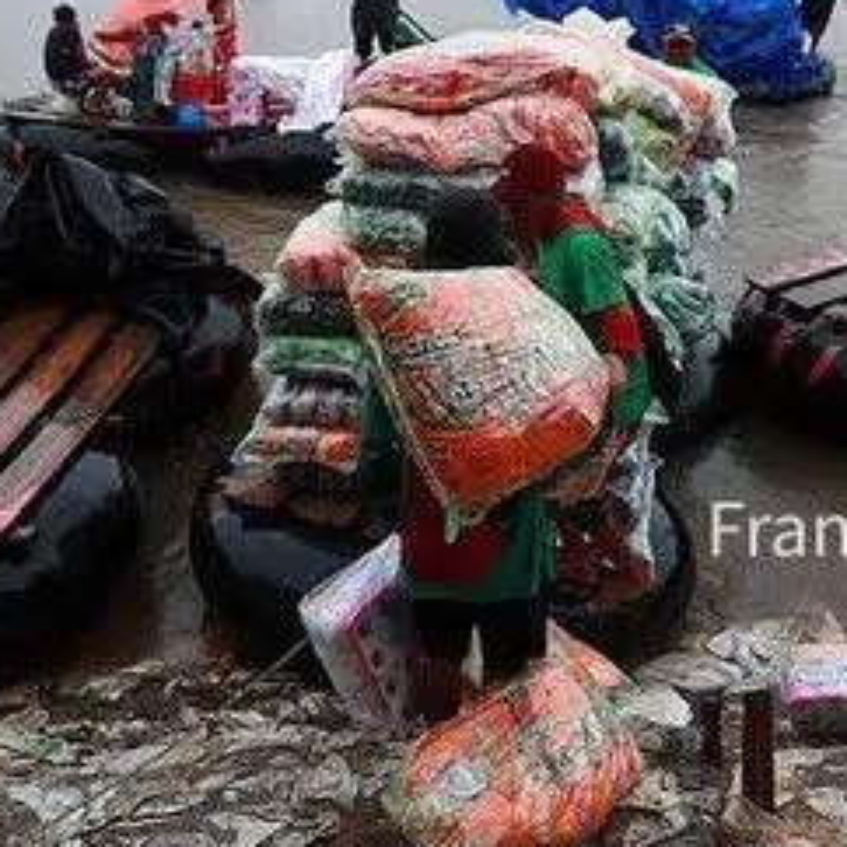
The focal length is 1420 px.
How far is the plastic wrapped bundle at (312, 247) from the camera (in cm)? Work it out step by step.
Opposite edges: (331, 201), (331, 292)
True size ≈ 31.1 cm
Size in the image = 292 − 201 = 91 px
Distance from the camera = focal length × true size ÷ size in the image = 1420 × 31.1 ÷ 91 = 485.3 cm
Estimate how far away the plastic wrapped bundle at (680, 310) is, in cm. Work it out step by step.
Opposite edges: (651, 274), (710, 331)
True size ≈ 33.7 cm
Size in the image = √((710 − 651)² + (331 − 274)²) = 82 px
Distance from the camera = focal length × true size ÷ size in the image = 1420 × 33.7 ÷ 82 = 583.6 cm
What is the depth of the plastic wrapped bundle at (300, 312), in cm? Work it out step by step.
Opposite edges: (257, 310), (352, 313)
True size ≈ 32.7 cm
Size in the image = √((352 − 257)² + (313 − 310)²) = 95 px
Distance from the camera = focal length × true size ÷ size in the image = 1420 × 32.7 ÷ 95 = 488.8 cm
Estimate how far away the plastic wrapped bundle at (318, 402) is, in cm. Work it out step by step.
Opposite edges: (263, 399), (361, 410)
True size ≈ 33.9 cm
Size in the image = √((361 − 263)² + (410 − 399)²) = 99 px
Distance from the camera = focal length × true size ÷ size in the image = 1420 × 33.9 ÷ 99 = 486.2 cm
